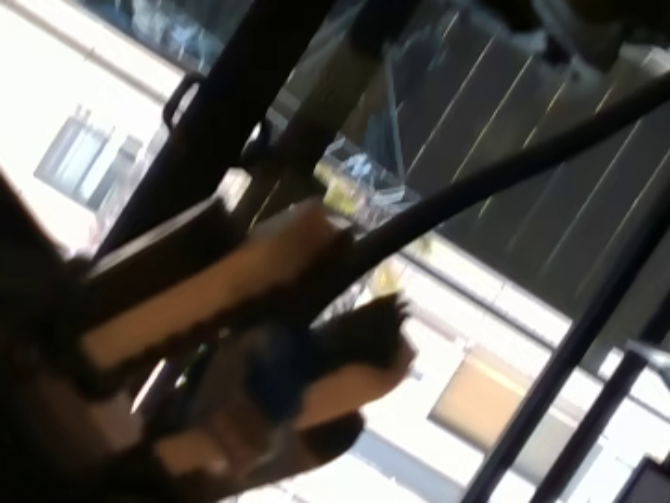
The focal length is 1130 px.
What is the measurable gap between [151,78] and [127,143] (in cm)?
18.7

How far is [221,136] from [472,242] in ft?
3.547

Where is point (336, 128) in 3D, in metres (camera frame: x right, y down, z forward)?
(0.004, -0.274, 2.551)

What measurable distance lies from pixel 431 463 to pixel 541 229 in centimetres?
71.6

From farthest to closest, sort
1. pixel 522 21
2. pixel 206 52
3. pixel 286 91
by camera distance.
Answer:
pixel 206 52
pixel 286 91
pixel 522 21

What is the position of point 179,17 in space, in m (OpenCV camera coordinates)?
(-0.389, -0.580, 2.836)

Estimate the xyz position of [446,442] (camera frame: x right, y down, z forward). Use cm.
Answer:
(29.4, 50.5, 298.2)

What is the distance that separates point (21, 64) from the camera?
3.021 metres

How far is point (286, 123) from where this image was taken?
96.70 inches

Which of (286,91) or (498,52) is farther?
(498,52)

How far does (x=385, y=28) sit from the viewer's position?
253.4 cm

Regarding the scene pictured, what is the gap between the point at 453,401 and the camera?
302.5 centimetres

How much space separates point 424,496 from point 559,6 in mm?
1385

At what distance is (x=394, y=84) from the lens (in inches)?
120.92

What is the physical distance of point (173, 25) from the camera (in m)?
2.882

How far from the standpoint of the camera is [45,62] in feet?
9.950

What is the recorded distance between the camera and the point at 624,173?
10.308 feet

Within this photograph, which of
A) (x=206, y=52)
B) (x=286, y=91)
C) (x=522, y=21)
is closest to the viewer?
(x=522, y=21)

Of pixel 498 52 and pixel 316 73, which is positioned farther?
pixel 498 52

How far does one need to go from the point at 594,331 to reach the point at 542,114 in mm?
763

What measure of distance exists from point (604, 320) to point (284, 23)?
989 mm

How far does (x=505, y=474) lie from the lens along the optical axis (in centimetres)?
261.7
